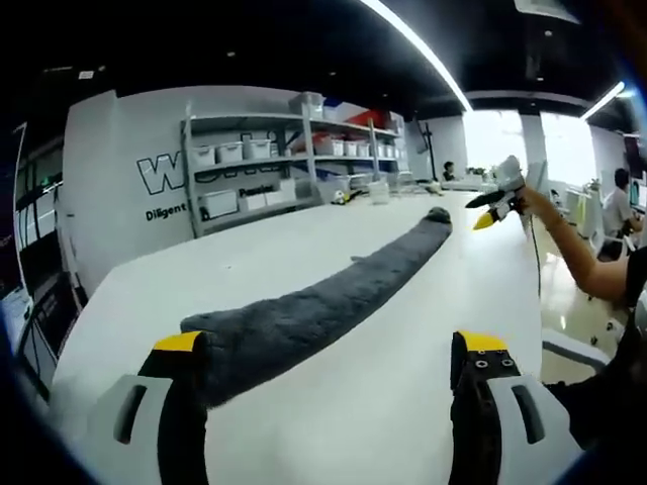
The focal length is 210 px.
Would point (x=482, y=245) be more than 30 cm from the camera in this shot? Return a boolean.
True

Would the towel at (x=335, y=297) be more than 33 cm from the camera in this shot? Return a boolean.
False

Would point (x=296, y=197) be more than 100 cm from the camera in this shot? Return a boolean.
True

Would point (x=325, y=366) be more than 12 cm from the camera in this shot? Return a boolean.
True

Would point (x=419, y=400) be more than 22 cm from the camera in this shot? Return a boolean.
False

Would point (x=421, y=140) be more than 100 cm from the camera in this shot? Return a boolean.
True

